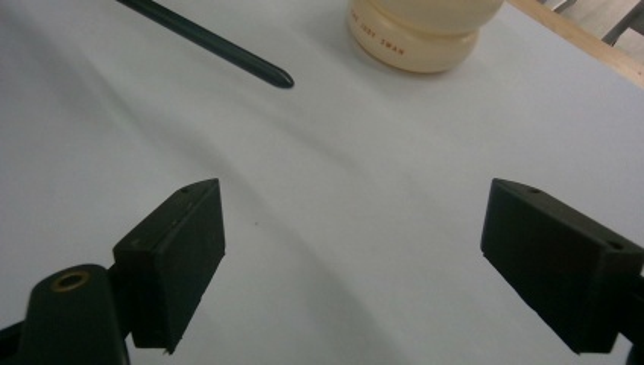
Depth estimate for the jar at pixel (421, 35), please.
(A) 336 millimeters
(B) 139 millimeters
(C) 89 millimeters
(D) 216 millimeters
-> D
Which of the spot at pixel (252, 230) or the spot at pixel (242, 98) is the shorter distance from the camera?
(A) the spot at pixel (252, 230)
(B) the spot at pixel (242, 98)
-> A
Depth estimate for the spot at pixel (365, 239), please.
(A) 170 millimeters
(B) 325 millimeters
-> A
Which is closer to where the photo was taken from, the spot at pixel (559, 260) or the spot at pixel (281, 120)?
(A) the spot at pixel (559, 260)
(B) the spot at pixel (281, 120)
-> A
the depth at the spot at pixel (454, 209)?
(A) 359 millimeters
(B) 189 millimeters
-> B
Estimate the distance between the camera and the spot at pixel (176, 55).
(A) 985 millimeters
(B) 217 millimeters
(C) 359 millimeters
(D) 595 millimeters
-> B
